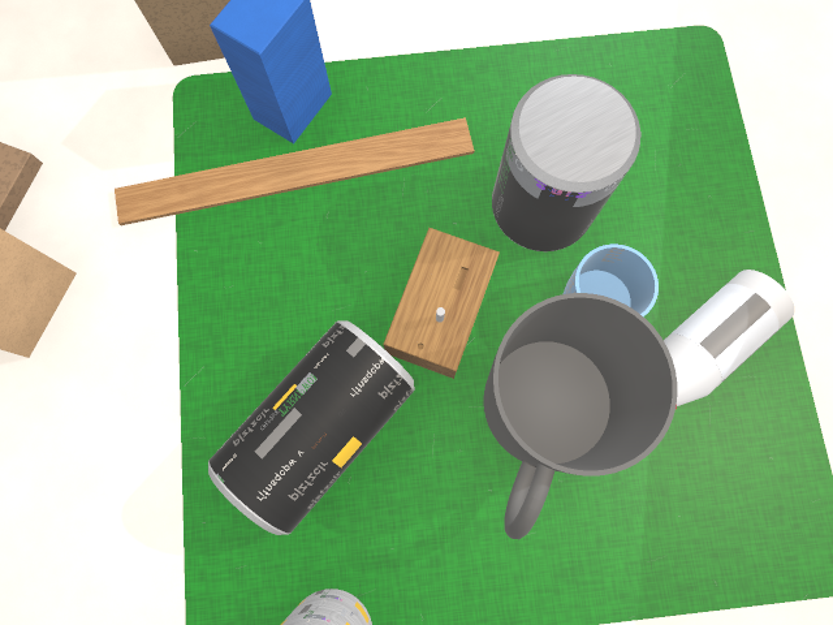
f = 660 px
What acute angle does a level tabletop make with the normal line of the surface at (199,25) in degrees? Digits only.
0
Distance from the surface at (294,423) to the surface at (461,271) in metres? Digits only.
0.147
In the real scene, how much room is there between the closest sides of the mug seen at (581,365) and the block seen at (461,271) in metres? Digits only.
0.020
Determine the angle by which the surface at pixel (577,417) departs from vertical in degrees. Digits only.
90
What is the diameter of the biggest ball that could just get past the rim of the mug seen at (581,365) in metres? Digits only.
0.090
